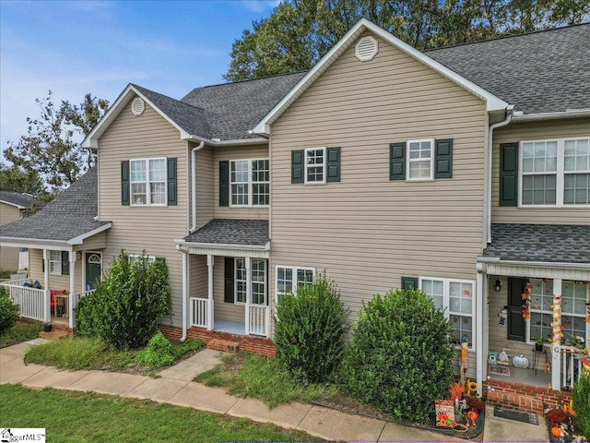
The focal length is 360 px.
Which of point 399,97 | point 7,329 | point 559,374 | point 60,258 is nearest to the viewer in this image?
point 559,374

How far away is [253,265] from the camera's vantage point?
11969mm

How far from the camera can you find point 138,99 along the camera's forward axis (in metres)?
12.1

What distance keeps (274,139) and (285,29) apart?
18.6 m

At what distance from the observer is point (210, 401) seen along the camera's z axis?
753 cm

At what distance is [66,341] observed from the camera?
10820 mm

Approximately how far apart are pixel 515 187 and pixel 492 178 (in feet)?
1.81

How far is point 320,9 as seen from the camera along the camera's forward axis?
24000mm

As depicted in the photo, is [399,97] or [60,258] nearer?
[399,97]

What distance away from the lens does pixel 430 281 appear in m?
8.41

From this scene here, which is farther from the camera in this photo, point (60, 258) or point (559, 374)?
point (60, 258)

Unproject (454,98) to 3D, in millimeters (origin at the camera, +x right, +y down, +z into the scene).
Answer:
(3657, -2814, 8141)

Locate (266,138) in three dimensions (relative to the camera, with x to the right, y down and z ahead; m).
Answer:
(-0.85, -2.50, 10.77)

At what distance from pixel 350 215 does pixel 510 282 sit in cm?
414

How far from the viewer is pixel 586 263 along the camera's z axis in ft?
22.0

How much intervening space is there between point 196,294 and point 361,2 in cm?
2206

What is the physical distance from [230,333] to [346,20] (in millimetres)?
22755

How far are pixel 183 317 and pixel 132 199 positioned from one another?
14.9 feet

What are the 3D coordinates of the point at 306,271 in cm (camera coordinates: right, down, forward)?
(32, 139, 985)

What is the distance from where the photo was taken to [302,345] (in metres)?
8.06

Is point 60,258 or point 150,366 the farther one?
point 60,258

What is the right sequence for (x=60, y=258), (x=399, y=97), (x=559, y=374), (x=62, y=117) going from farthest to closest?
(x=62, y=117), (x=60, y=258), (x=399, y=97), (x=559, y=374)

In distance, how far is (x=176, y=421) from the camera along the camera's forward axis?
22.0 feet
